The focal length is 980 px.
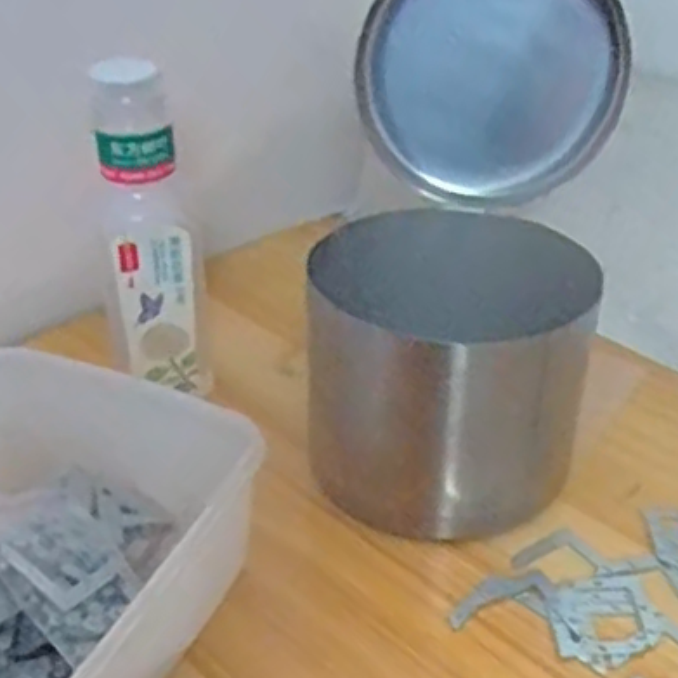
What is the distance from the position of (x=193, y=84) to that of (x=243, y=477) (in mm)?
285

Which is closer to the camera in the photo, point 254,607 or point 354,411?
point 354,411

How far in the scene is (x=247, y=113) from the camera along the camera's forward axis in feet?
2.23

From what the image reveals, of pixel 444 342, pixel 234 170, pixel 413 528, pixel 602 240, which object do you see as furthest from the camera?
pixel 234 170

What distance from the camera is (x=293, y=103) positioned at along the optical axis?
711mm

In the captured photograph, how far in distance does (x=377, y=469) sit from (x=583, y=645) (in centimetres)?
13.3

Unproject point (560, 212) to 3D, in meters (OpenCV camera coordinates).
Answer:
(0.144, -0.082, 0.636)

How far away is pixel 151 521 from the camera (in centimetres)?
50.4

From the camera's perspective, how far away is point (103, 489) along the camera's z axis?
1.629 feet

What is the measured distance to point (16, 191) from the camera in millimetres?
555

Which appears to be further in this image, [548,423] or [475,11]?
[475,11]

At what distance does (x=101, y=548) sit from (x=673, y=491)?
12.43 inches

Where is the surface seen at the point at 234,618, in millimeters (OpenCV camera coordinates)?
(-60, 160, 557)

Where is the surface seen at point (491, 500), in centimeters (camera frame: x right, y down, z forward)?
(7.7, 8.2, 49.3)

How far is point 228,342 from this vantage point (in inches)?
29.18

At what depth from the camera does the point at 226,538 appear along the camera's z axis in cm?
43.7

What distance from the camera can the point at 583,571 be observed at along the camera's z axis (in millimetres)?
498

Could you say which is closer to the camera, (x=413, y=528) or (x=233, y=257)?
(x=413, y=528)

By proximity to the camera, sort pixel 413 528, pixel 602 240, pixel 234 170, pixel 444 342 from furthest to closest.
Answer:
1. pixel 234 170
2. pixel 602 240
3. pixel 413 528
4. pixel 444 342

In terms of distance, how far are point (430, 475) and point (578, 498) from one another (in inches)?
3.41

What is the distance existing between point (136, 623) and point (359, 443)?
0.541ft

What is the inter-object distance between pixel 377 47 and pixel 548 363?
0.21m

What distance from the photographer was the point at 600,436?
577 mm
